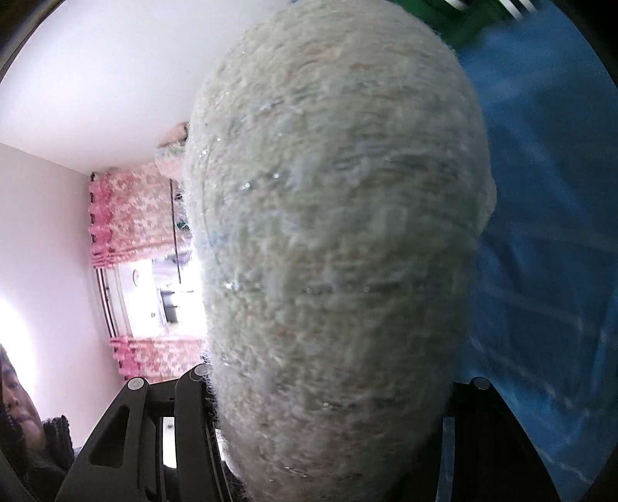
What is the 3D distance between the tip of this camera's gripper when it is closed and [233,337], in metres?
0.07

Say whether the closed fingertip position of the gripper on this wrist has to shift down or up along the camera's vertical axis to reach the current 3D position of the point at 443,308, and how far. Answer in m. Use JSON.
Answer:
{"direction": "up", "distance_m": 0.024}

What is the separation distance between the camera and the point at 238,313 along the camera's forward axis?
60 millimetres

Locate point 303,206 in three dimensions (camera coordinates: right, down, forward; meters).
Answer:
(-0.002, -0.012, 0.051)

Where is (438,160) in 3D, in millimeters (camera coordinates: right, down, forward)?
(32, -24, 49)

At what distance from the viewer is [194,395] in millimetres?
77

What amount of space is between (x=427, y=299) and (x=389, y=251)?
0.052 ft

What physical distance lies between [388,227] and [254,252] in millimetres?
32

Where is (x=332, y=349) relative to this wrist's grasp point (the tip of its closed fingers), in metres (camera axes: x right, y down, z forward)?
(0.004, -0.016, -0.078)

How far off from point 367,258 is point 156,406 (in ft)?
0.34

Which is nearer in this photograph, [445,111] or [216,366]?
[445,111]

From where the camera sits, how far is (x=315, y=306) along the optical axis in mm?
51

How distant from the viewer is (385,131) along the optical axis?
47mm

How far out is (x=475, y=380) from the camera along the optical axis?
0.08 meters

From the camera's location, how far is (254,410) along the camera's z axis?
0.199ft

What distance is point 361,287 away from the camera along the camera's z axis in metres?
0.05

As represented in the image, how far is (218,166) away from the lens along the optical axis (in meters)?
0.06

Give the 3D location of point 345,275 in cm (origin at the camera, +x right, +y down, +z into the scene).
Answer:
(0.7, 0.3, 5.0)

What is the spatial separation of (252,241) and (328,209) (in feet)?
0.07

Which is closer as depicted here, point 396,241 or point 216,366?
point 396,241

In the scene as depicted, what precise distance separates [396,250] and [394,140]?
0.03m

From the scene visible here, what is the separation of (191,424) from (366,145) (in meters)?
0.10

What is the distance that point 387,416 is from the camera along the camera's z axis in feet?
0.17

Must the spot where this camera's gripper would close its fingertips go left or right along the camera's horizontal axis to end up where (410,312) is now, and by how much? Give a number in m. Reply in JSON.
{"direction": "right", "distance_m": 0.022}
